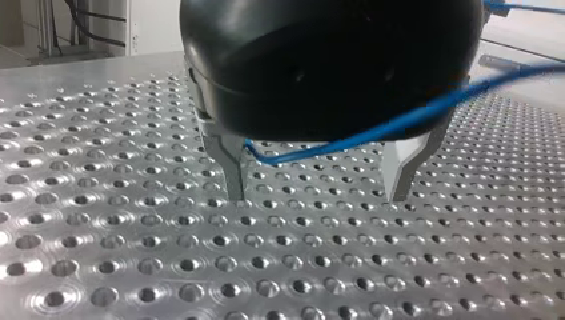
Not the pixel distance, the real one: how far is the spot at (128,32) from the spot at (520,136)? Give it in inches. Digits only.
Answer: 60.3
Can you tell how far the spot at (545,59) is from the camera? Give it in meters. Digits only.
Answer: 0.954
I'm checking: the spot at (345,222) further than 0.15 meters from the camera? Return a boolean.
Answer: True
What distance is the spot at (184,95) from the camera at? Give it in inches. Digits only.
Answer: 12.3
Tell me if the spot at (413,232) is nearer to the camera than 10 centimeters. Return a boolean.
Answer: False
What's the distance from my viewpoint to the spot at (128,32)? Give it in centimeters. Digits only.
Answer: 158.0
